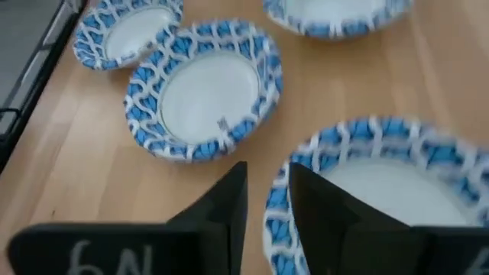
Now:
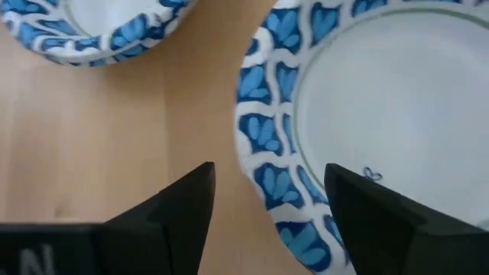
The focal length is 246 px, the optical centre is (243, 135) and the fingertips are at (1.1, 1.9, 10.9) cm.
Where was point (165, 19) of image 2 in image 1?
[229, 146]
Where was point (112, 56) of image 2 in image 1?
[191, 161]
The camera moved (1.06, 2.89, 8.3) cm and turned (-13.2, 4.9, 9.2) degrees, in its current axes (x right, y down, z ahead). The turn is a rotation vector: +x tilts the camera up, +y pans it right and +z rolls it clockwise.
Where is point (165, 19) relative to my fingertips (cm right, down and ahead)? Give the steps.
Same point in image 1: (229, 146)
Lens distortion: small
Corrected for the turn = (229, 146) rotated by (13.2, -4.9, -9.2) degrees = (205, 93)
Shift in y = 93 − 19 = 74 px
Pixels from centre = 93 − 135 = -42 px
Depth = (focal length × move down − pixels from centre × move ahead) / shift = (246 × 2.89 − (-42) × 8.3) / 74 = (710.94 − (-348.6)) / 74 = 1059.54 / 74 = 14.3 cm
Right of the camera = (x − centre x) × depth / focal length = (165 − 243) × 14.3 / 246 = -4.5 cm
Down from the camera = (y − centre y) × depth / focal length = (19 − 135) × 14.3 / 246 = -6.7 cm
Offset = (right, down, depth) − fingertips = (-4.5, -6.7, 14.3) − (1.1, 1.9, 10.9) = (-5.6, -8.6, 3.4) cm
Would the fingertips close on that exact spot? no
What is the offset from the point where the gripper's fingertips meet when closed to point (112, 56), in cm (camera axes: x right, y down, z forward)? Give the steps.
Same point in image 1: (191, 161)
Lens distortion: small
Corrected for the turn = (191, 161) rotated by (13.2, -4.9, -9.2) degrees = (169, 114)
Shift in y = 114 − 56 = 58 px
Pixels from centre = 114 − 135 = -21 px
Depth = (focal length × move down − pixels from centre × move ahead) / shift = (246 × 2.89 − (-21) × 8.3) / 58 = (710.94 − (-174.3)) / 58 = 885.24 / 58 = 15.3 cm
Right of the camera ≈ -8.3 cm
Down from the camera ≈ -5.0 cm
Offset = (right, down, depth) − fingertips = (-8.3, -5.0, 15.3) − (1.1, 1.9, 10.9) = (-9.4, -6.9, 4.4) cm
Would the fingertips close on that exact spot? no
